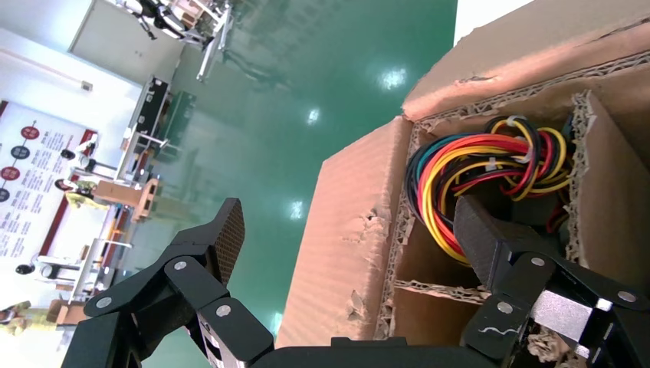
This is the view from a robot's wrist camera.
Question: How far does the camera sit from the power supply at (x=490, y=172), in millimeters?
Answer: 174 mm, roughly.

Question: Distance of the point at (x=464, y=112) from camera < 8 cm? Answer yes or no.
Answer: no

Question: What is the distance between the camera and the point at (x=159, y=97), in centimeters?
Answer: Its depth is about 624.4 cm.

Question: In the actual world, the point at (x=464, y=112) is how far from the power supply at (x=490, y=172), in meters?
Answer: Around 0.038 m, point to point.

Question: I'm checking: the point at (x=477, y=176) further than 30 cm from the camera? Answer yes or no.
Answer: no

